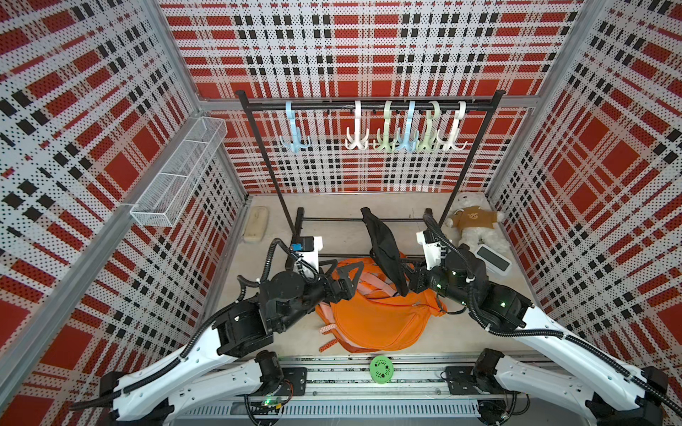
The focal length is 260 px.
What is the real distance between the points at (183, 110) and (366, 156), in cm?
68.0
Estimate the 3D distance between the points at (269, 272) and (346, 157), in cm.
79.2
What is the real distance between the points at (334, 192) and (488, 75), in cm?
77.5
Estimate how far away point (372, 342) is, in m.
0.711
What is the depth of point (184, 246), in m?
0.852
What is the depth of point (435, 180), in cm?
123.9
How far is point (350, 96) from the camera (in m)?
0.918
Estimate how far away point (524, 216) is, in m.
1.038
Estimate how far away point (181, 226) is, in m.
0.845
